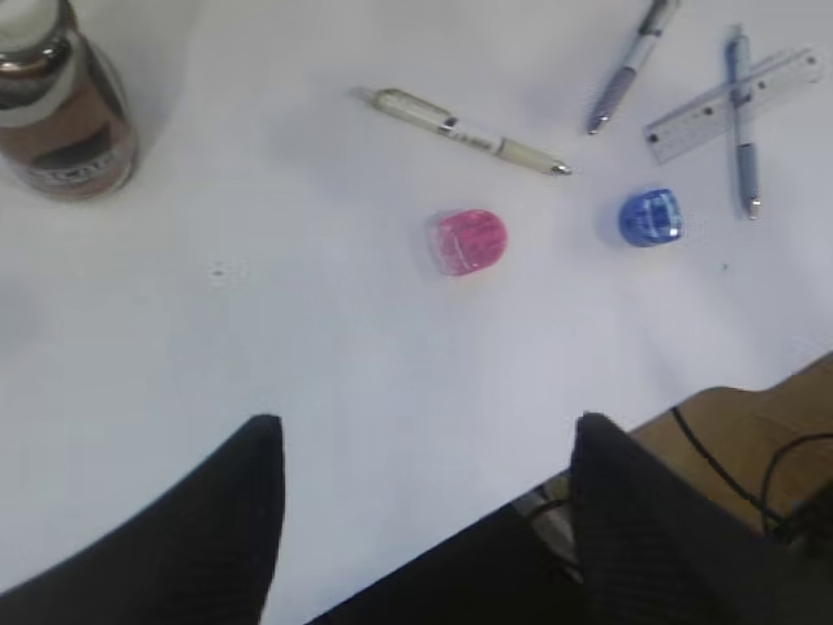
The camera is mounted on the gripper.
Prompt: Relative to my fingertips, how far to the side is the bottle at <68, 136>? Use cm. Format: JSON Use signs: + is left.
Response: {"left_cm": 13.7}

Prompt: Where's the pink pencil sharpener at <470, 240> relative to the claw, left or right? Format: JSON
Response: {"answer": "right"}

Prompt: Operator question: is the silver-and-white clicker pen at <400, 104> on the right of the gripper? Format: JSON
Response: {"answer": false}

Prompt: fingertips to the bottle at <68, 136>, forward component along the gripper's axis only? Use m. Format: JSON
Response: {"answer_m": 0.151}

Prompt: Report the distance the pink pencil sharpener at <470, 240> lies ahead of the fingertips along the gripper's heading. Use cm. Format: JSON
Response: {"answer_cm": 26.9}

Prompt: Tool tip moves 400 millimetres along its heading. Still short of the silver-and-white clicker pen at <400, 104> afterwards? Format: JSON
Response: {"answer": false}

